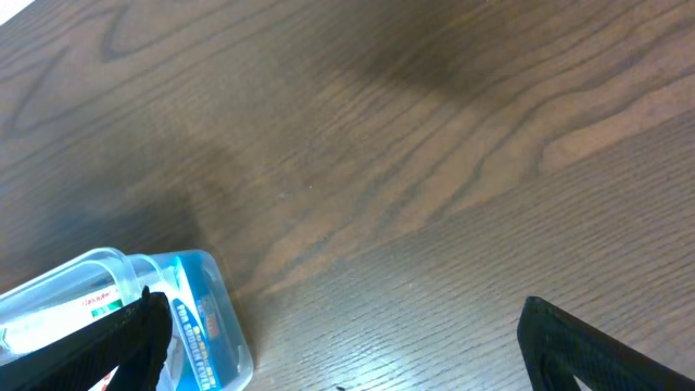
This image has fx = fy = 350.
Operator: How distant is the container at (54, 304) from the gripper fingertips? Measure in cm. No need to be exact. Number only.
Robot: 22
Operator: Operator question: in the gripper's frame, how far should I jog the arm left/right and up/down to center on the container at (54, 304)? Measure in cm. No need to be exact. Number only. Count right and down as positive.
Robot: -18, 8
